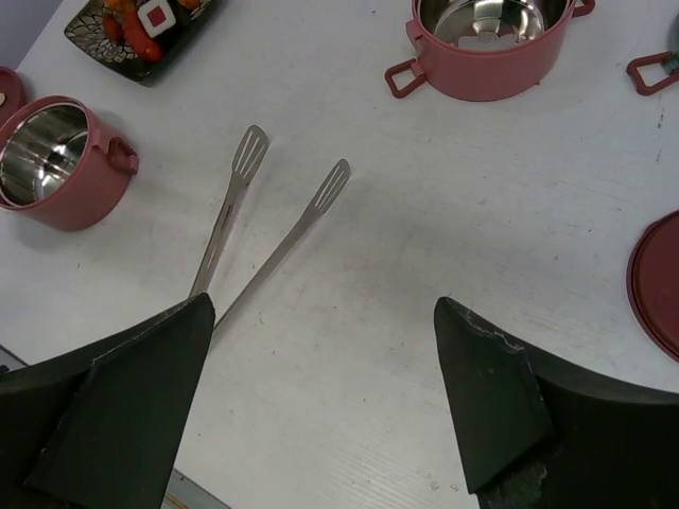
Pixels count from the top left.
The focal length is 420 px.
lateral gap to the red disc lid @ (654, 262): right: 25.6 cm
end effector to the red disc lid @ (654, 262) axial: 12.5 cm
